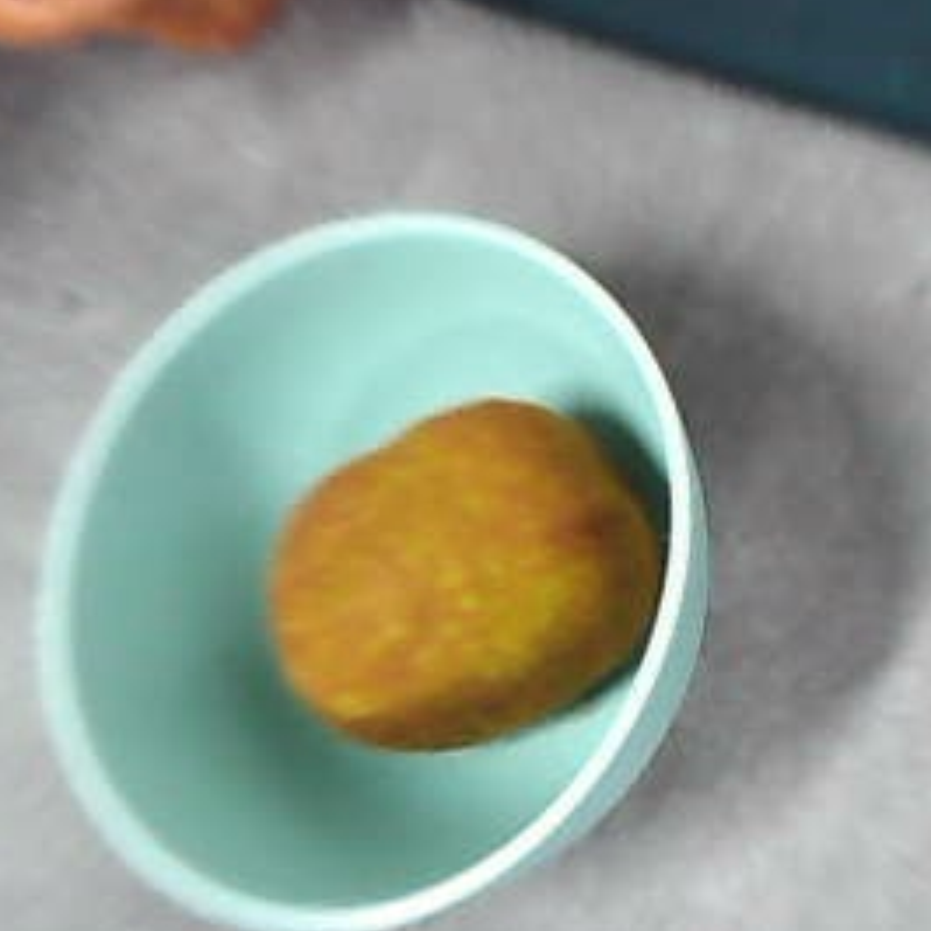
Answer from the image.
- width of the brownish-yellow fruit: 6.7 cm
